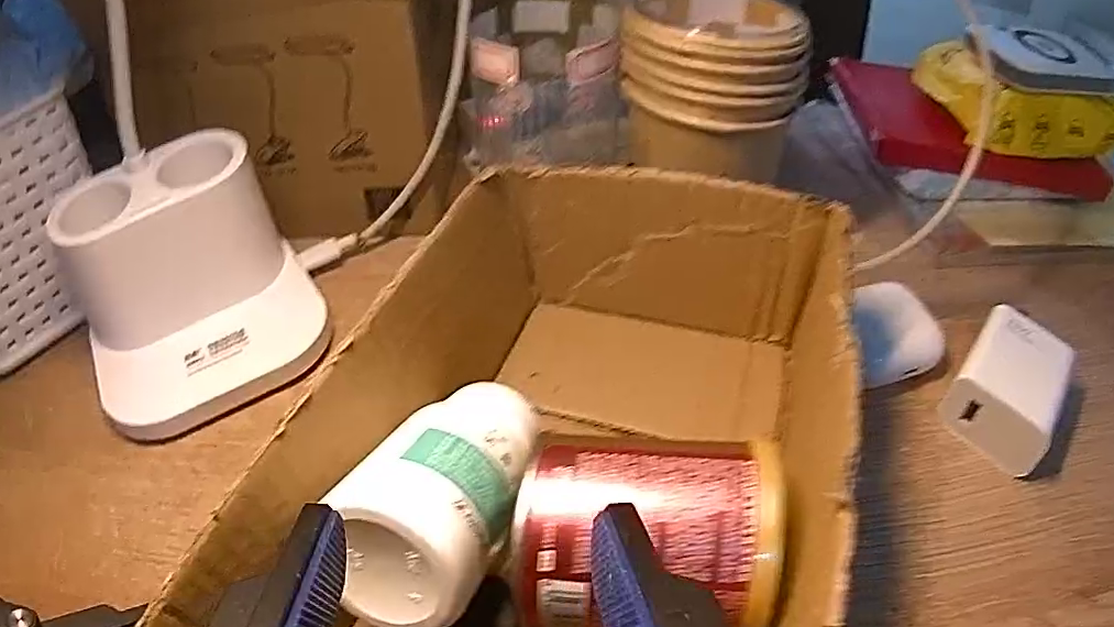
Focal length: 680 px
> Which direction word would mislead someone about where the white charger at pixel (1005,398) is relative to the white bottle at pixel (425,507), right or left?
left
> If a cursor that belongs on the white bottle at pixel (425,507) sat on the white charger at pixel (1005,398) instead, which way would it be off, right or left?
right
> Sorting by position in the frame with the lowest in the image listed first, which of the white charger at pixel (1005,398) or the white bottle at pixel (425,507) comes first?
the white bottle
